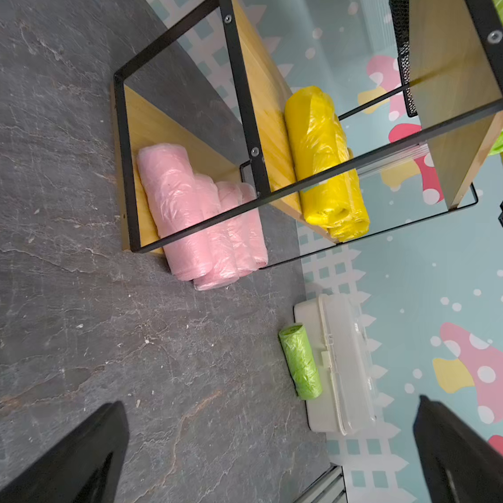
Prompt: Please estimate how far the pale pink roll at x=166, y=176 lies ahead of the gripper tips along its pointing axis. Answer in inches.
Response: Around 10.5 inches

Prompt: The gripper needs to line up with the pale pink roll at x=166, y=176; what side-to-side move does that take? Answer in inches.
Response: 4.3 inches left

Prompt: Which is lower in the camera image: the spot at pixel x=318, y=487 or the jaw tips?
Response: The spot at pixel x=318, y=487

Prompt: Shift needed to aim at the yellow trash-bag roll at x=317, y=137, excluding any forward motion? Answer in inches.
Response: 2.1 inches right, then 2.0 inches up

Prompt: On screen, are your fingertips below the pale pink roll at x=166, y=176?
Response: Yes

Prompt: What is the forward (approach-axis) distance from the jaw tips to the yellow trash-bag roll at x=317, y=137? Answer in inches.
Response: Around 10.2 inches

